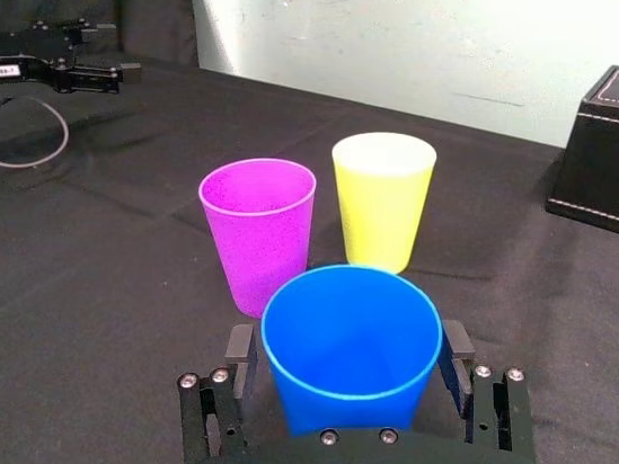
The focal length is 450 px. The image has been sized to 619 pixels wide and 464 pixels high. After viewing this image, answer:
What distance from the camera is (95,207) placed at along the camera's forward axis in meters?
0.38

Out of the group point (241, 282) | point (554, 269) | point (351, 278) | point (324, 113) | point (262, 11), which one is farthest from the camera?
point (262, 11)

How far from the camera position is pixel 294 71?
3.213 feet

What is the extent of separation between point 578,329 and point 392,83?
2.215 ft

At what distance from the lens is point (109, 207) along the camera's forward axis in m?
0.38

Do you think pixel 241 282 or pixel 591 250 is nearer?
pixel 241 282

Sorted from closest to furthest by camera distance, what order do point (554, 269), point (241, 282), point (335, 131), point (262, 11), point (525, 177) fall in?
point (241, 282), point (554, 269), point (525, 177), point (335, 131), point (262, 11)

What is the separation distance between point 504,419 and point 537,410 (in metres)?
0.09

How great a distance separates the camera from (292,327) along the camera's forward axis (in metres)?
0.18

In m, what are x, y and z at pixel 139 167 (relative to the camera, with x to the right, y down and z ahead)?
(-0.170, -0.065, 0.446)

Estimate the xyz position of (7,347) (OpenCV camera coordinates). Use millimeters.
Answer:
(-172, 66, 256)

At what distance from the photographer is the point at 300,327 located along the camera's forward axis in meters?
0.18

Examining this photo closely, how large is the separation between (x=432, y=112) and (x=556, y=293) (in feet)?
1.97

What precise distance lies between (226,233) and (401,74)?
697mm

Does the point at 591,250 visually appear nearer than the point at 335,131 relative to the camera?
Yes

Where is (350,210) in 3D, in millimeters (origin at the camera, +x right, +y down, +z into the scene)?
(25, -14, 274)

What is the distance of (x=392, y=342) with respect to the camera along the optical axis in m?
0.19

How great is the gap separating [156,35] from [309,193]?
0.87 meters

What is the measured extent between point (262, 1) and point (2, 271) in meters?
0.83

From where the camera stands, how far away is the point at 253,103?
0.60 meters

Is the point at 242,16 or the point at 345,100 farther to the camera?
the point at 242,16

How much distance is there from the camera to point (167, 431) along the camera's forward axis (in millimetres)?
211

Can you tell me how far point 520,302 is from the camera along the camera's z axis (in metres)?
0.28
